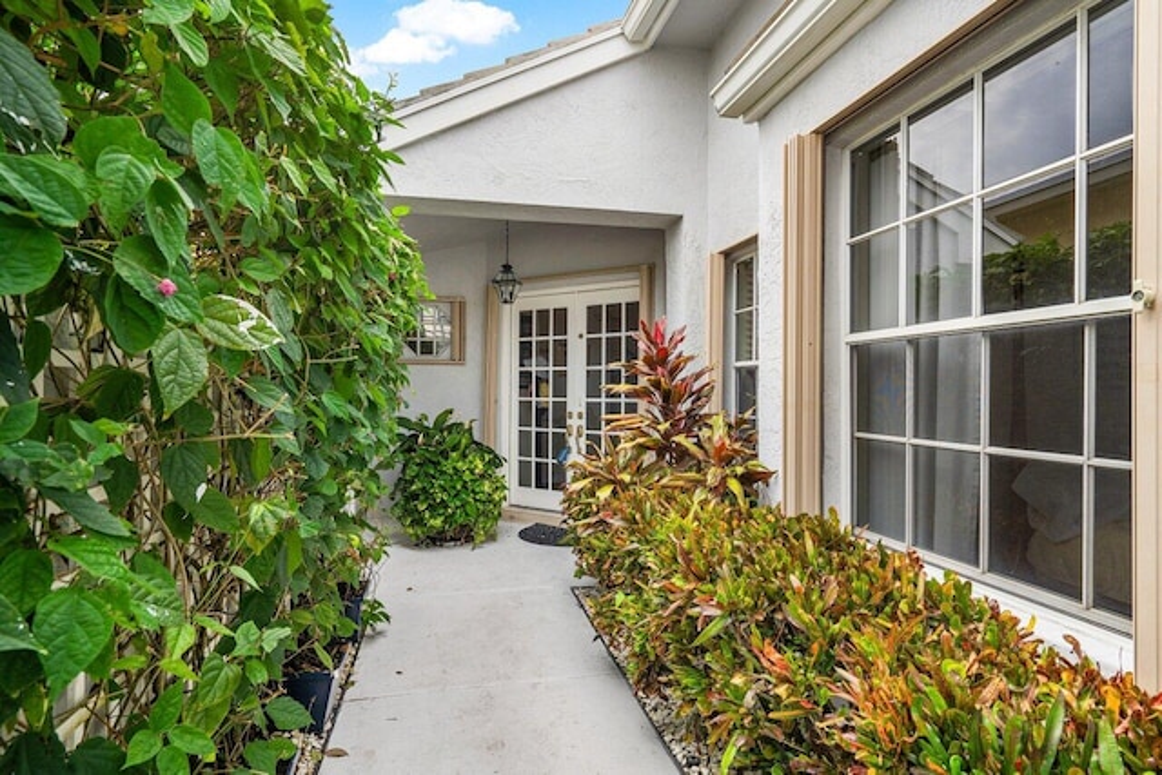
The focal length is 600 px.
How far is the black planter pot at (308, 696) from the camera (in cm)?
228.1
